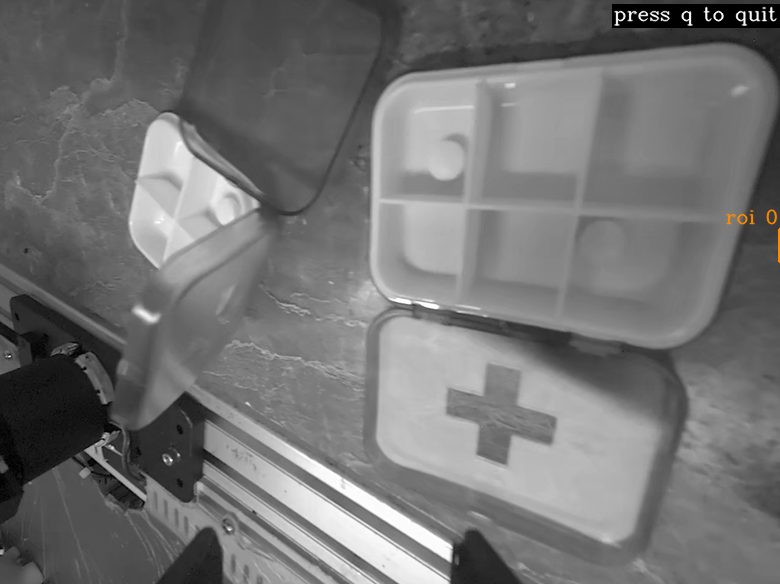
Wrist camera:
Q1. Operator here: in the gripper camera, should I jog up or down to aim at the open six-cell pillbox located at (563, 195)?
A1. Up

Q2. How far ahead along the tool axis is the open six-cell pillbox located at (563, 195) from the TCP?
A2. 52 mm

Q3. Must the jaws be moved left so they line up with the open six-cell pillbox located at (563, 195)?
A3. No

